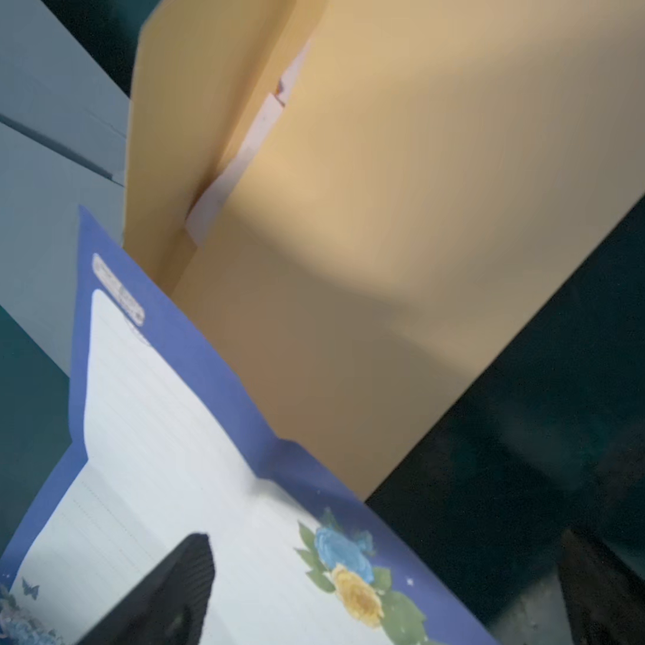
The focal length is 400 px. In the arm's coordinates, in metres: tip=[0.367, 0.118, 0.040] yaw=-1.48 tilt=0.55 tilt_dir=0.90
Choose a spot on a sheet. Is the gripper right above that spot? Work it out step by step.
Sheet: pixel (99, 523)
Going straight down, the gripper lands at: (415, 498)
Offset right in the image: about -0.156 m
Offset up in the image: about -0.043 m
Image right, in the arm's axes = (cos(yaw), sin(yaw)) = (cos(-1.48), sin(-1.48)) = (0.091, -0.996)
Image up, in the arm's axes = (-sin(yaw), cos(yaw)) = (0.996, 0.091)
Move = offset right * image right + offset up * image up = -0.156 * (0.091, -0.996) + (-0.043) * (0.996, 0.091) = (-0.057, 0.151) m
Target = tip + move = (0.367, 0.118) + (-0.057, 0.151) = (0.310, 0.269) m
Length of the move = sqrt((-0.057)^2 + 0.151^2) = 0.161 m
Lined up (within 0.02 m)? 0.161 >= 0.02, so no
